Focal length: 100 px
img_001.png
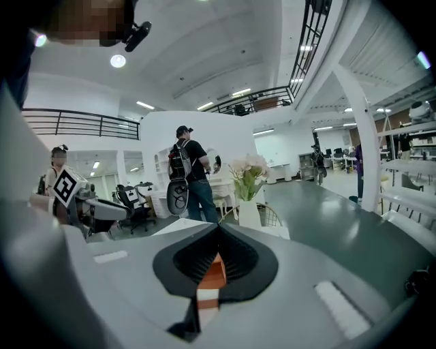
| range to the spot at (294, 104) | 2.45 m |
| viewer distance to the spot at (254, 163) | 0.27 m |
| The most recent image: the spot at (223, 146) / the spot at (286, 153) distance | 3.11 m |
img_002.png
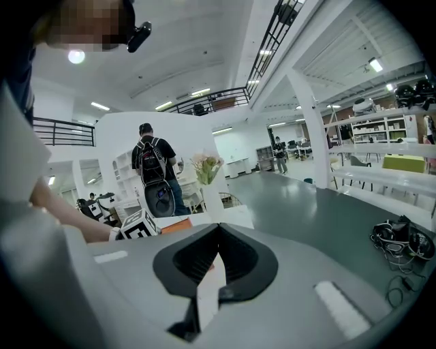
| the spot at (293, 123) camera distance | 4.50 m |
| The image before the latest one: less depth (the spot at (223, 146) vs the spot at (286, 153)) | the spot at (223, 146) |
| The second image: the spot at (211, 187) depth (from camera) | 0.41 m |
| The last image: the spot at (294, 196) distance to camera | 1.64 m |
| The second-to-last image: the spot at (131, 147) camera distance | 3.02 m |
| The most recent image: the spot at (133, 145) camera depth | 2.11 m |
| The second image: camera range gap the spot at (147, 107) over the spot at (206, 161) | 4.94 m |
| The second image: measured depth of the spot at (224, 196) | 2.38 m |
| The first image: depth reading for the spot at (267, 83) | 4.18 m |
